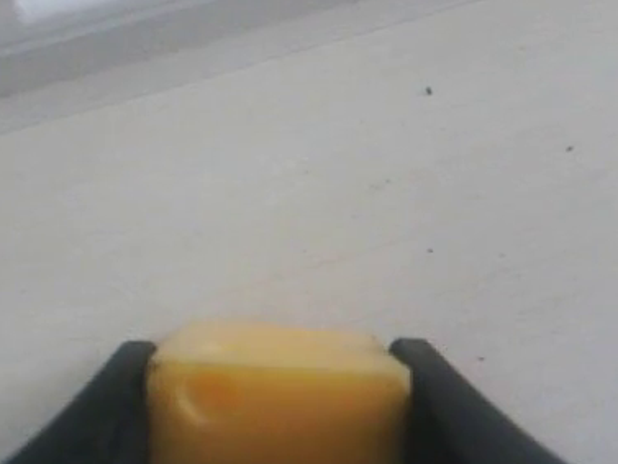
From the viewpoint of this photo, the surface at column 138, row 218 is 6.4 in away.
The distance from the camera to the surface at column 597, row 61 comes out to 7.0 in.
Between the surface at column 5, row 90 and the surface at column 392, row 427, the object deeper in the scene is the surface at column 5, row 90.
The surface at column 587, row 445 sits 5.6 in from the camera.
The z-distance from the camera to the surface at column 213, row 143 is 6.7 in.
